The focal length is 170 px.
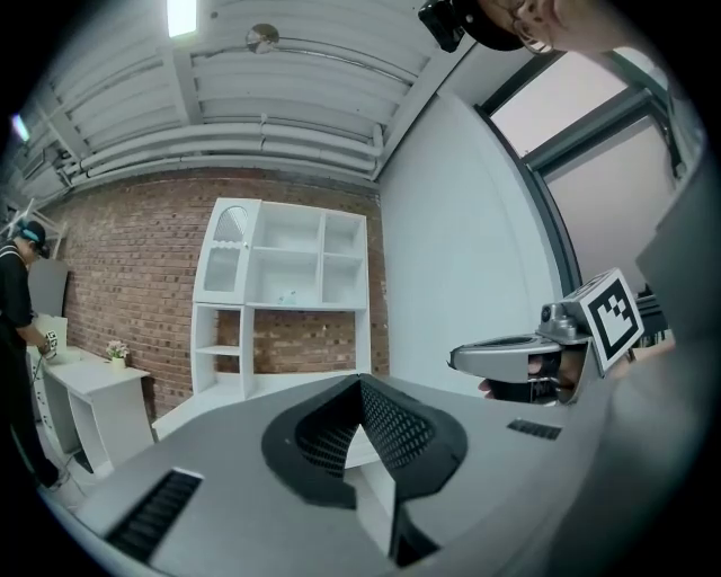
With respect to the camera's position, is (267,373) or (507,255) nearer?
(507,255)

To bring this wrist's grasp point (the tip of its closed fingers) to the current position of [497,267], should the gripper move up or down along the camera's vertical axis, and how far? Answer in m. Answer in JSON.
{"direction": "up", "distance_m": 0.145}

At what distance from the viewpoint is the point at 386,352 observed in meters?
1.335

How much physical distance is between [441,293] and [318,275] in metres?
0.702

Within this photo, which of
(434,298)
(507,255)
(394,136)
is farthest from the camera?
(394,136)

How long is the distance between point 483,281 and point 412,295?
1.668 ft

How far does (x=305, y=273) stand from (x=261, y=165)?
1135 millimetres

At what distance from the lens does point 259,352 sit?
100.2 cm

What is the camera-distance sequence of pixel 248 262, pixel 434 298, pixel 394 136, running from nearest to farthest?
1. pixel 248 262
2. pixel 434 298
3. pixel 394 136

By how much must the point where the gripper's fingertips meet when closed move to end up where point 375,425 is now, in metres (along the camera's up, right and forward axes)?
(-0.020, 0.000, -0.033)

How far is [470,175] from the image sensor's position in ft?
2.274

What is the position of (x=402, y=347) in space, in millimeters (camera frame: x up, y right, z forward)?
(-431, 306, 1191)

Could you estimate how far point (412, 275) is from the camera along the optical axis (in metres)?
1.138

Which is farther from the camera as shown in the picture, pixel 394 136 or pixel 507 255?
pixel 394 136

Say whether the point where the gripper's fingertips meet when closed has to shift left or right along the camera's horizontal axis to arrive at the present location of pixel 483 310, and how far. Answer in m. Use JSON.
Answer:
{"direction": "right", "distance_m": 0.541}

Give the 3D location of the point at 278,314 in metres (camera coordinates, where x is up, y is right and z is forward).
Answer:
(-0.178, -0.564, 1.095)

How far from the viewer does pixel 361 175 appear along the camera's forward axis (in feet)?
4.612

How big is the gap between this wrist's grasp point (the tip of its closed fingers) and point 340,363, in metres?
1.199

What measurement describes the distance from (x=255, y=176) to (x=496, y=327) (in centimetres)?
199.3

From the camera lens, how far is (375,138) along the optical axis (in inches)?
46.63

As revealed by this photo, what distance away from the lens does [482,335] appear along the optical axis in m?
0.656

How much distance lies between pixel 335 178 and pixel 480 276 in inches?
60.02

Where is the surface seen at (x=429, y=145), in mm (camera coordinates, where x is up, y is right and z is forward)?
(1010, 484, 940)

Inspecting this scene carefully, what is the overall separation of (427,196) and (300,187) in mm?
1073

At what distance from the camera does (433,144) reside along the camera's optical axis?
2.972 feet

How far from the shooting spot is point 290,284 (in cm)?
109.7
